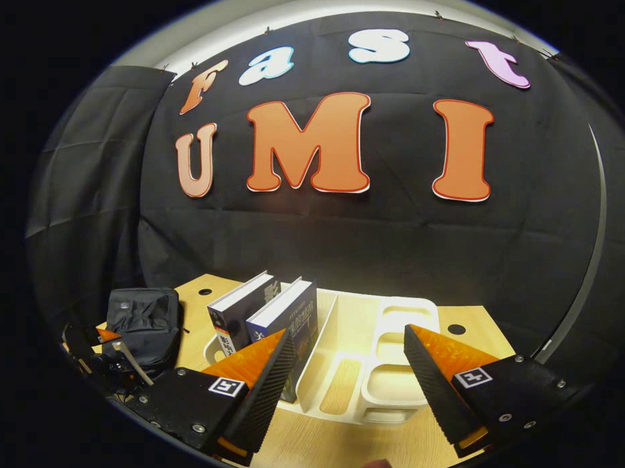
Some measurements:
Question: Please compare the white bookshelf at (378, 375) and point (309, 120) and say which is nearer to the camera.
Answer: the white bookshelf at (378, 375)

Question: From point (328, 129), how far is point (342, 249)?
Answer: 36.4 centimeters

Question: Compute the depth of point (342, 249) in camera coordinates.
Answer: 58.8 centimeters

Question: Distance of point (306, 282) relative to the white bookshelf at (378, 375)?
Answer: 19.7 centimeters

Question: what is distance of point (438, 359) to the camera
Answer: 8.2 centimeters

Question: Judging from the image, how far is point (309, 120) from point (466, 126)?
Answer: 39.9 centimeters

